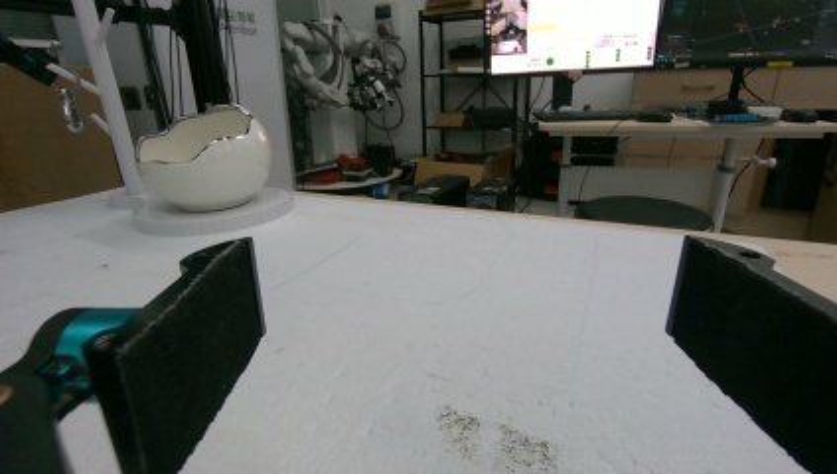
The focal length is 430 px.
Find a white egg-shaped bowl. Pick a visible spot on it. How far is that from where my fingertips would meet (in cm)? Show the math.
Where the fingertips would meet: pixel (451, 261), depth ~ 11.2 cm
White egg-shaped bowl: pixel (204, 160), depth ~ 40.9 cm
Forward = object depth - fingertip depth = 40.9 - 11.2 = 29.7 cm
Right of the fingertips ~ -21.3 cm
Down from the fingertips ~ -7.9 cm
Total distance = sqrt(forward**2 + right**2 + down**2) = sqrt(29.7**2 + (-21.3)**2 + (-7.9)**2) = 37.4 cm
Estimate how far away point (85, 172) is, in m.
1.727
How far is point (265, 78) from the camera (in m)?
2.208
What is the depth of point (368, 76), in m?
3.125
